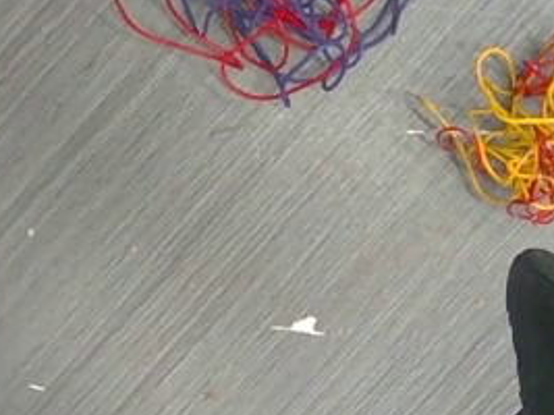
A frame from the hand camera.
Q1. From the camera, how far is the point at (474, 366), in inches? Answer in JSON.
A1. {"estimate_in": 16.3}

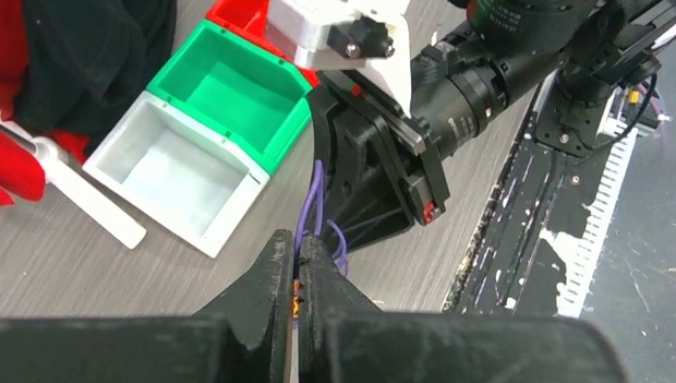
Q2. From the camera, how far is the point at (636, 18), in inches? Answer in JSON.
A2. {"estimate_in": 10.7}

